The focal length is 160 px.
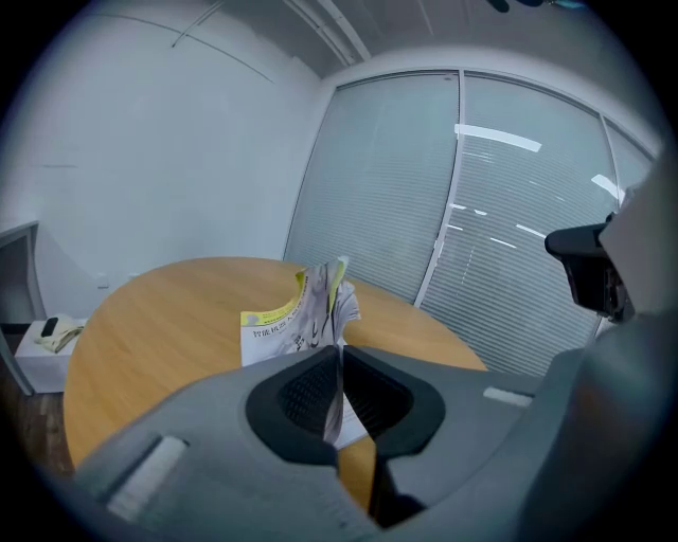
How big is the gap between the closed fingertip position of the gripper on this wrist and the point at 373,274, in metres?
0.823

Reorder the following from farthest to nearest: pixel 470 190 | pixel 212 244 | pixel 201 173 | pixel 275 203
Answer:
pixel 275 203 > pixel 212 244 > pixel 201 173 > pixel 470 190

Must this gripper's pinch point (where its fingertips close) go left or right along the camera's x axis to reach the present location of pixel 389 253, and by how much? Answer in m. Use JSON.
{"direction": "right", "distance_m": 0.277}

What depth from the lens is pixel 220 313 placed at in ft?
0.881

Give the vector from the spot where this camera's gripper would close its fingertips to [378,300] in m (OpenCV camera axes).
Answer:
(0.168, 0.082, 0.559)

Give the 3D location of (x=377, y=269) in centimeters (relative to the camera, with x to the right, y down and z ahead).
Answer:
(22.7, 0.4, 89.6)

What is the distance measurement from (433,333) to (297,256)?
3.498 feet

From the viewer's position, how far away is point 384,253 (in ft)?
2.871

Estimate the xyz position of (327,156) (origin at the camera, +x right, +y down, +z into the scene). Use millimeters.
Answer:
(-78, -876, 1088)

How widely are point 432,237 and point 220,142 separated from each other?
5.036ft

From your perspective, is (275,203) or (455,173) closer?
(455,173)

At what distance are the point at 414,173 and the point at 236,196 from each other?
49.02 inches

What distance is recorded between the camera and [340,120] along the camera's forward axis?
1.027 m

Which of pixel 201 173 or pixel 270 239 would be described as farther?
pixel 270 239

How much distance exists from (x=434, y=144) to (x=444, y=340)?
99.4 centimetres

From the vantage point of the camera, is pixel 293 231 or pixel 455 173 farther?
pixel 293 231

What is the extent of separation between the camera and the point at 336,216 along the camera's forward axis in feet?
3.438

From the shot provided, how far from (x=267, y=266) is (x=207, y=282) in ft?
1.045

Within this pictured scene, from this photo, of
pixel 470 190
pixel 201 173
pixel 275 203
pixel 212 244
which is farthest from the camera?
pixel 275 203

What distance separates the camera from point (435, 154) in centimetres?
69.2

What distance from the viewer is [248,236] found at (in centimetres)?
120.6

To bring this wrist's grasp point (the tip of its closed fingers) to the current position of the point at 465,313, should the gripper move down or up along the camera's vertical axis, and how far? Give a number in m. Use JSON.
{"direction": "down", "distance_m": 0.166}

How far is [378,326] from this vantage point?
43.3cm

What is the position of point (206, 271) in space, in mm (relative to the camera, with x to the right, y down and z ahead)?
(-412, 9, 417)

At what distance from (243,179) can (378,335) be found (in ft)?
4.509

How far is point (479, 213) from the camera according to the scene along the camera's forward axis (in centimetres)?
59.9

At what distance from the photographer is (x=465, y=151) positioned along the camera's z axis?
0.598 meters
